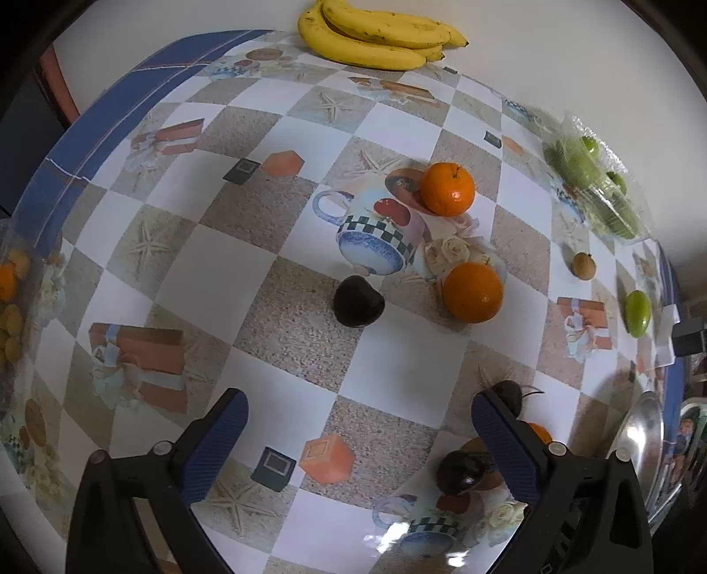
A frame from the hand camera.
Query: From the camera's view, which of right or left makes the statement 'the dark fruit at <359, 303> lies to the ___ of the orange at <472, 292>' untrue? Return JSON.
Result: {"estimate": "right"}
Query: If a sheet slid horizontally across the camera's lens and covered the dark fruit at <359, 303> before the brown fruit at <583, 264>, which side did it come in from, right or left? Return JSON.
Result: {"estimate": "left"}
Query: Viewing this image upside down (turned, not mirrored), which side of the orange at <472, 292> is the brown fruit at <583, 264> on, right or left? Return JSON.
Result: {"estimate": "left"}
